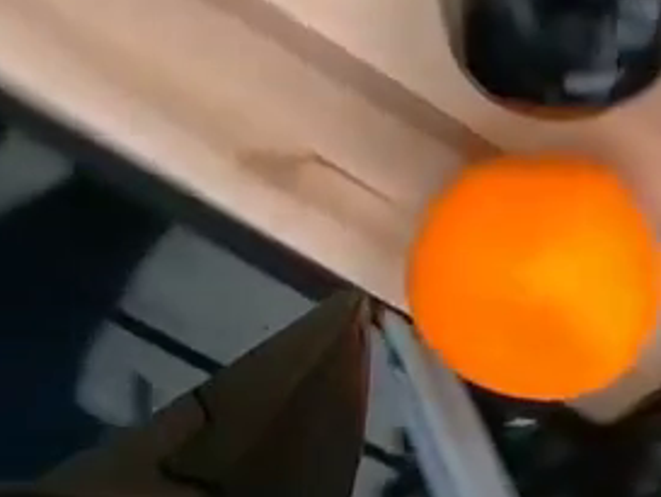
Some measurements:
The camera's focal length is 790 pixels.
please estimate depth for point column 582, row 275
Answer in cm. 20.6
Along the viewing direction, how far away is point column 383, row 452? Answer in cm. 33.5
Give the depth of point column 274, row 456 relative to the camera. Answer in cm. 7.1
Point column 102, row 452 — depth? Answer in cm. 6.7
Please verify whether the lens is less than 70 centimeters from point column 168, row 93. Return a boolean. true
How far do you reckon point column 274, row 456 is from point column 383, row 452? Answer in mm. 273
